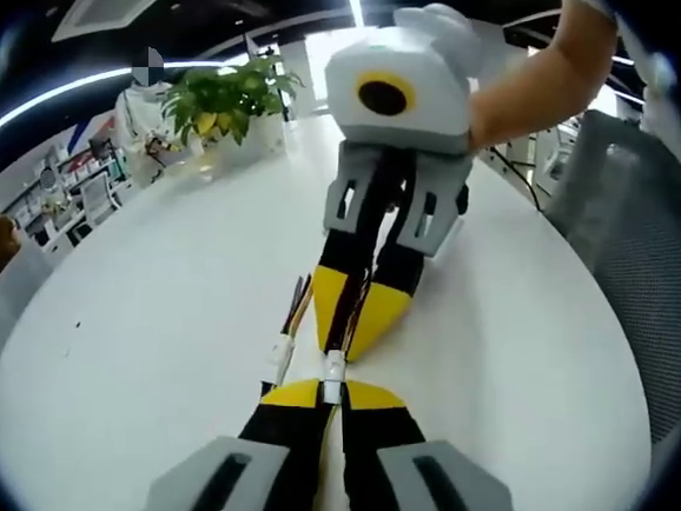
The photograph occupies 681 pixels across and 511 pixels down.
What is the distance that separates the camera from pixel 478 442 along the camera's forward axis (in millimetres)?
82

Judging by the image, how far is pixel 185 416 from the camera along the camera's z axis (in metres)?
0.107

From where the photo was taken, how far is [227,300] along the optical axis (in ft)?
0.619

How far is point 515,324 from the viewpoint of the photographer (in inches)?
5.20

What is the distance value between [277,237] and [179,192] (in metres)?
0.477

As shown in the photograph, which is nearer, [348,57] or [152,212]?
[348,57]

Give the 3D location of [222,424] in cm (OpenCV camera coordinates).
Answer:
(-6.7, 9.5, 10.5)

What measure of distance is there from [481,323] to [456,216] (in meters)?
0.074

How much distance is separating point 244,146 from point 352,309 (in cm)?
57.0

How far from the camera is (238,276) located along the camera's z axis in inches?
8.39

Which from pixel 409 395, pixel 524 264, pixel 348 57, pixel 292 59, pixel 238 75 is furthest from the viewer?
pixel 292 59

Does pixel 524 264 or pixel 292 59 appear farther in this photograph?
pixel 292 59

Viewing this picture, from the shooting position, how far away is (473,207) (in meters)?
0.259

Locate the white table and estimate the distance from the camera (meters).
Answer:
(138, 362), 0.140 meters

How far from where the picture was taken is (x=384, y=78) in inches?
3.50

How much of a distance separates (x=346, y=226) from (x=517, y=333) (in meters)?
0.131

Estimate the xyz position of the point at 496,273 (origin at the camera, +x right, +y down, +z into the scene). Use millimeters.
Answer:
(126, 13, 172)

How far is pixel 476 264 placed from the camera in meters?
0.184
